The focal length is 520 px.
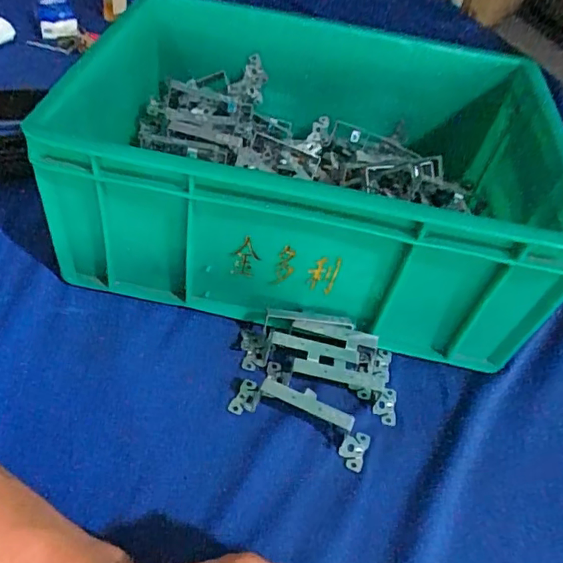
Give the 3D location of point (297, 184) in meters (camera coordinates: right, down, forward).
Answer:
(0.009, -0.061, 0.342)

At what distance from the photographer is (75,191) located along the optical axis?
1.212 ft

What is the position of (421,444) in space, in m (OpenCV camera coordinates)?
(0.106, 0.125, 0.393)

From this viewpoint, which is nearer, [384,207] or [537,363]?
[384,207]

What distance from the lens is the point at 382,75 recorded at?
575 mm

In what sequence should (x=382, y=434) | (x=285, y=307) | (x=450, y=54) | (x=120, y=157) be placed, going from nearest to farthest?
1. (x=120, y=157)
2. (x=382, y=434)
3. (x=285, y=307)
4. (x=450, y=54)

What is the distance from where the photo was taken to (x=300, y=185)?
0.342 metres

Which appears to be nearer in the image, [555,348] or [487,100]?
[555,348]

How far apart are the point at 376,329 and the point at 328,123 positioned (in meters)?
0.280

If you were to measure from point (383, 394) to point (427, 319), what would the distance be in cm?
7.0

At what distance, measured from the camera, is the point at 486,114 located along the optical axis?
1.950ft

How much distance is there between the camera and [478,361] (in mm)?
443

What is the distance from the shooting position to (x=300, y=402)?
36.8 centimetres

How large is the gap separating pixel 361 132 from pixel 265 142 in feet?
0.377

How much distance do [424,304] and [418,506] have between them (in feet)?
0.495

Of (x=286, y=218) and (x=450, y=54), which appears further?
(x=450, y=54)

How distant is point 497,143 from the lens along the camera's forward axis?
573 millimetres

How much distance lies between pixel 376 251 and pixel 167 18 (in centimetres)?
34.8

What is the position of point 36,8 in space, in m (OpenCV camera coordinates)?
(-0.364, -0.402, 0.781)

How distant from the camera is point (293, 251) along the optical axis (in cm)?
39.2

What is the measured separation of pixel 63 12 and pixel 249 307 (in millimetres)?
571

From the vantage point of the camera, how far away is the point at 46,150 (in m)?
0.345

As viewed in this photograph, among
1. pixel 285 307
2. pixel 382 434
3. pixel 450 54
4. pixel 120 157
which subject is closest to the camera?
pixel 120 157
